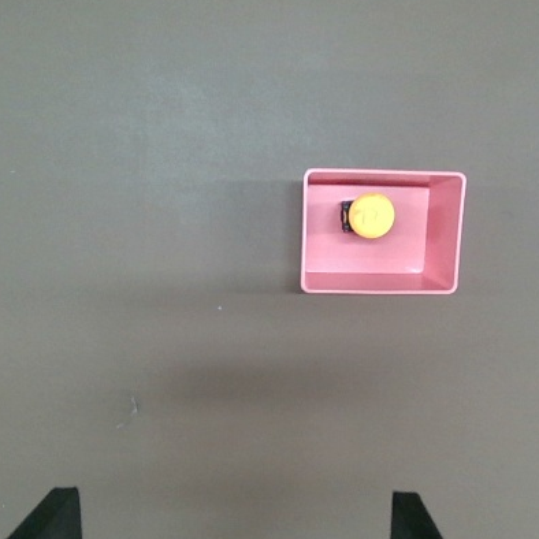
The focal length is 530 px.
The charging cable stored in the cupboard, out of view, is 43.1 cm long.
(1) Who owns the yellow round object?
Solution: Can't tell from the photo.
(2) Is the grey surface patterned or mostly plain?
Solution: It is mostly plain, with a few small pale specks and marks.
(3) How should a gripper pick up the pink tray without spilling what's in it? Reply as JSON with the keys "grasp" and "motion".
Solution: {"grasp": "pinch one side wall firmly at the rim", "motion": "lift slowly and keep the tray level"}
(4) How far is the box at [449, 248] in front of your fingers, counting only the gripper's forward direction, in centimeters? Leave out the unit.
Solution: 34
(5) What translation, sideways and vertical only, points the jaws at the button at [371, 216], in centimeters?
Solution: right 10 and up 11
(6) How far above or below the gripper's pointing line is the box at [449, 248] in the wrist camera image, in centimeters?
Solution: up 8
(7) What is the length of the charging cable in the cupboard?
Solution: The charging cable is 43.1 cm long.
